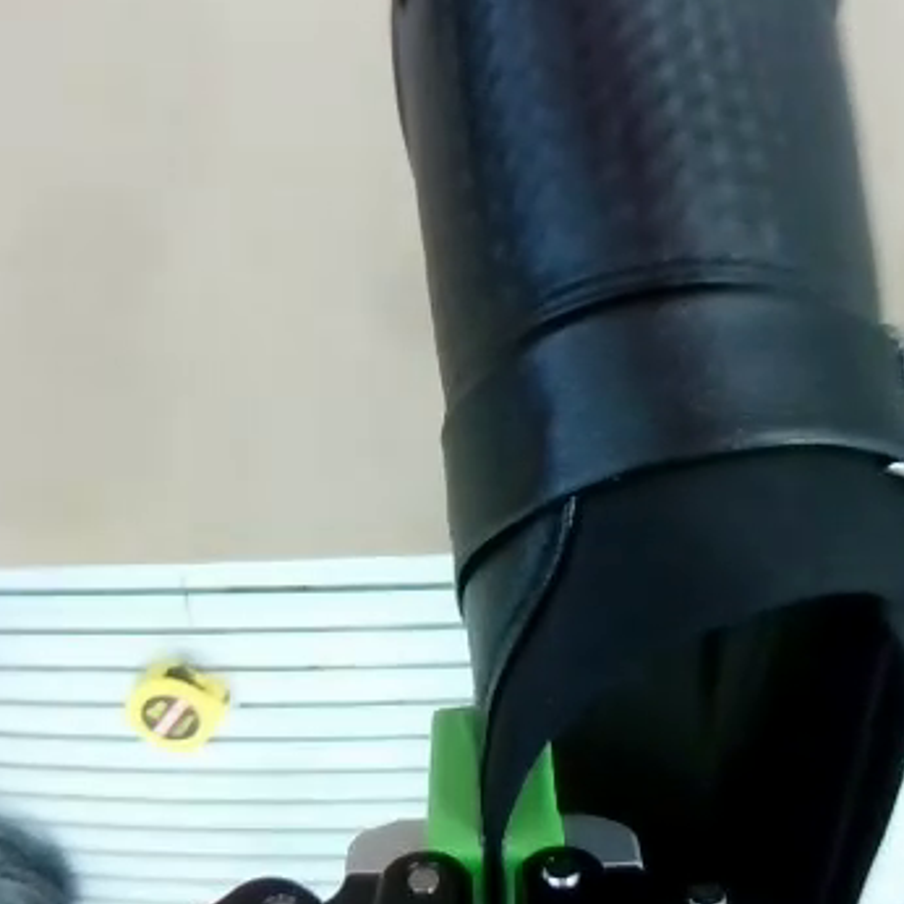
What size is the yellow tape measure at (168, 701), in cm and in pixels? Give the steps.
Actual size ~ 5.8 cm
Edges: (135, 685), (217, 726)
Size in the image = sqrt((217 - 135)**2 + (726 - 685)**2) = 92 px
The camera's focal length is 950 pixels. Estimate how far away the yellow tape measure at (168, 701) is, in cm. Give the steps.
Depth = focal length * actual size / size in the image = 950 * 5.8 / 92 = 59.9 cm
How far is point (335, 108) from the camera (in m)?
0.306
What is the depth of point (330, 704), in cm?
60.3
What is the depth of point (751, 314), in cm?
10.3
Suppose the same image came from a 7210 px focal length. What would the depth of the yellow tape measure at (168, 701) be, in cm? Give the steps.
Depth = focal length * actual size / size in the image = 7210 * 5.8 / 92 = 454.5 cm
